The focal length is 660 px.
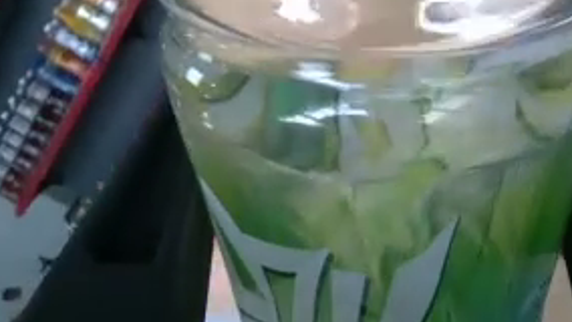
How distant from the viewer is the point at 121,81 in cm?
212.3

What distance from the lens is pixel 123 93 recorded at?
2.152m

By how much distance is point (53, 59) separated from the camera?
1938 mm

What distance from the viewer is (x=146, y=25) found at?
202.1 cm

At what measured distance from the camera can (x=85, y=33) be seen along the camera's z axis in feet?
6.186
